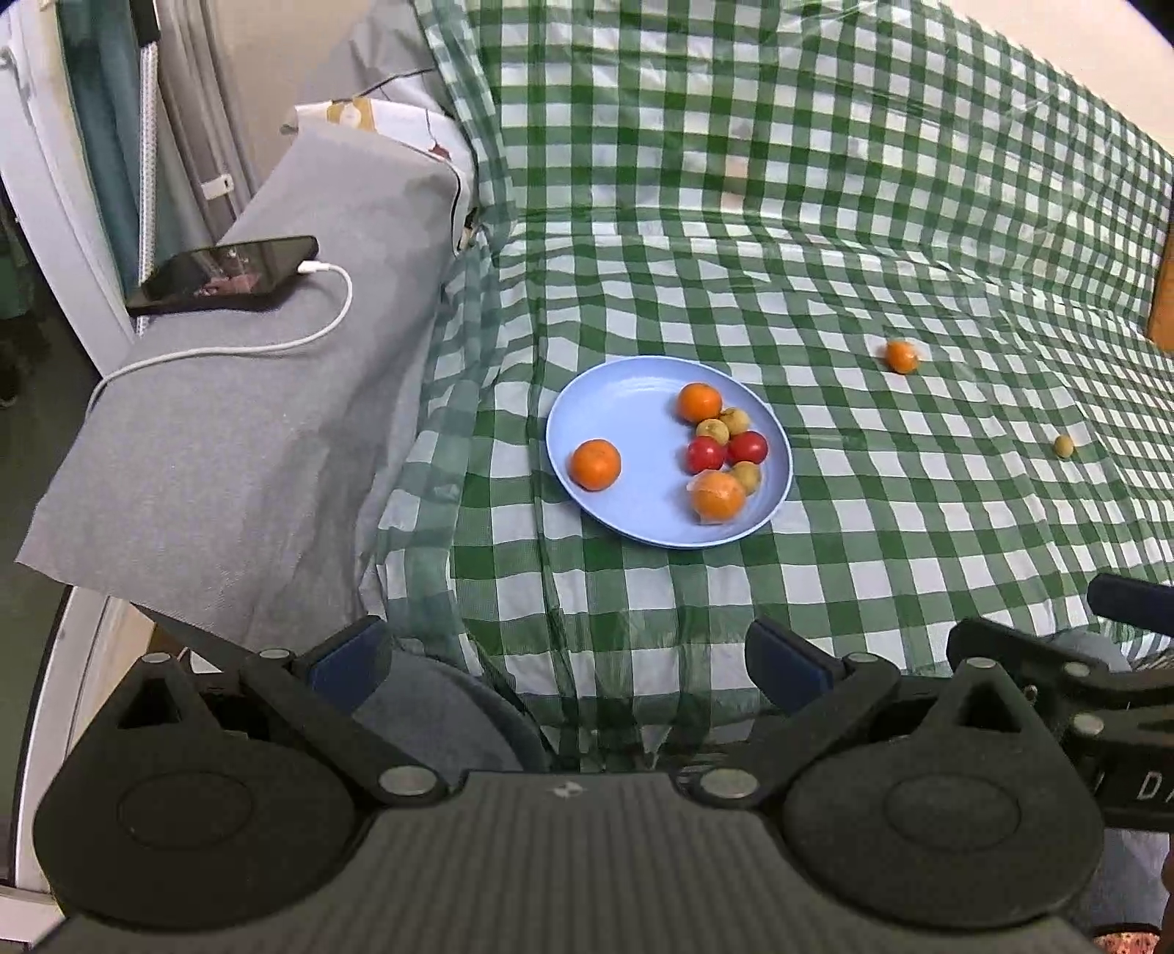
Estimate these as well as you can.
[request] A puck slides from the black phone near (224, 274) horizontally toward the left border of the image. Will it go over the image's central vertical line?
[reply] no
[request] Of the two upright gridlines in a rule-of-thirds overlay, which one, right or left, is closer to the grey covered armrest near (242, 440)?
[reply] left
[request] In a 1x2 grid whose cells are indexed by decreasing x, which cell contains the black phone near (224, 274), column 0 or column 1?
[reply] column 1
